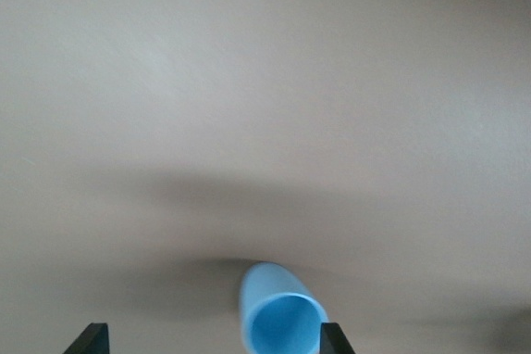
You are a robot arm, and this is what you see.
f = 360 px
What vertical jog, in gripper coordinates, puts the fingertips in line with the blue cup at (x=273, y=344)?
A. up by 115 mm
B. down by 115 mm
B
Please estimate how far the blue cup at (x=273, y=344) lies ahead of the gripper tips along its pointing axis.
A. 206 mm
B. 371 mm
A
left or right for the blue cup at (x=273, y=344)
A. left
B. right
B
